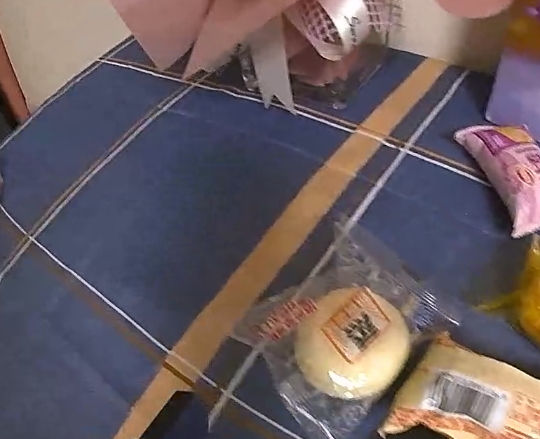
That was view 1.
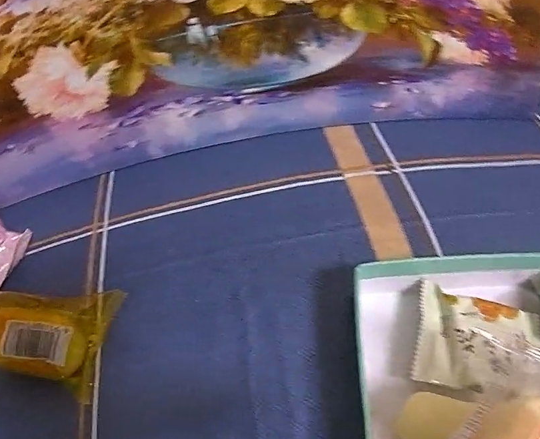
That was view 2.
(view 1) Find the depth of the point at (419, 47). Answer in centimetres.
Relative to the camera, the point at (419, 47) sits at a depth of 42 centimeters.
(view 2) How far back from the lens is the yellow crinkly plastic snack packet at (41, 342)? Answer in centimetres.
Seen from the camera, the yellow crinkly plastic snack packet at (41, 342) lies at a depth of 21 centimeters.
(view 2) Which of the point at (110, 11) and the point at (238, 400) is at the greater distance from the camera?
As for the point at (110, 11) and the point at (238, 400), the farther away is the point at (110, 11).
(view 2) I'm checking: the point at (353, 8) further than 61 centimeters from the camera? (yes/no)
no
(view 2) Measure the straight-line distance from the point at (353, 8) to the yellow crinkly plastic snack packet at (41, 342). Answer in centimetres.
Straight-line distance, the point at (353, 8) to the yellow crinkly plastic snack packet at (41, 342): 33 centimeters.
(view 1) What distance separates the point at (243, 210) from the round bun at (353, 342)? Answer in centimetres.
The straight-line distance between the point at (243, 210) and the round bun at (353, 342) is 15 centimeters.
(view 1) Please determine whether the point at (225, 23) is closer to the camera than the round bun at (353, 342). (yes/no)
no
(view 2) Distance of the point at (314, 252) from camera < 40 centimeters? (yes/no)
yes
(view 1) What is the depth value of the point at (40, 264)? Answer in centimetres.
The camera depth at the point at (40, 264) is 32 centimeters.
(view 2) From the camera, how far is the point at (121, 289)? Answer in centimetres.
The estimated depth of the point at (121, 289) from the camera is 27 centimeters.
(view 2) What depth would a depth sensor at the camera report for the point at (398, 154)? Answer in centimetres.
From the lens, the point at (398, 154) is about 33 centimeters away.
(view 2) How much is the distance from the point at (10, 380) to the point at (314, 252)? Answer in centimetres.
Measured point to point, the point at (10, 380) and the point at (314, 252) are 23 centimeters apart.
